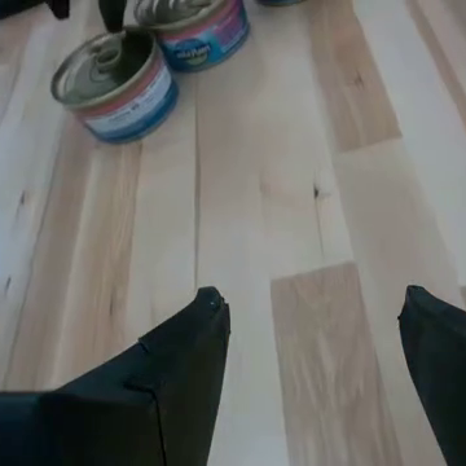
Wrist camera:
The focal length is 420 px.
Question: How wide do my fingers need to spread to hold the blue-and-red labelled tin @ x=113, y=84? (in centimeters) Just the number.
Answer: 7.7

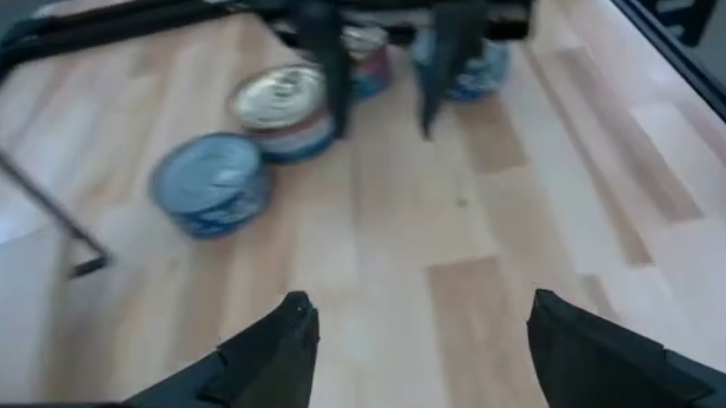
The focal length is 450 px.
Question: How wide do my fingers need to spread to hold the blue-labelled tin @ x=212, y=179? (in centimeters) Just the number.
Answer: 7.7

